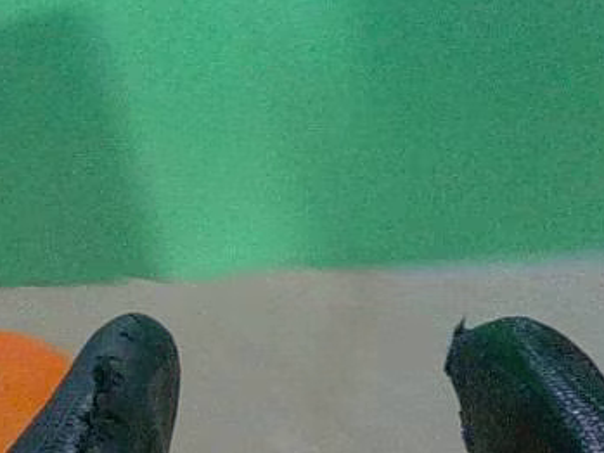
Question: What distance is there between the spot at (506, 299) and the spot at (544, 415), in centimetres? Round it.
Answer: 32 cm

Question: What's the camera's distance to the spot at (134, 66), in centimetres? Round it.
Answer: 42 cm

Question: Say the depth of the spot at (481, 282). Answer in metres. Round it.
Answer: 0.40 m

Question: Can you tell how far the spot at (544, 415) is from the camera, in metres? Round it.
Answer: 0.07 m

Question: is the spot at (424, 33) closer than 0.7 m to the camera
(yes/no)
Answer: yes

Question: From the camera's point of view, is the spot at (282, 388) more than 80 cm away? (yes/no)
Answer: no

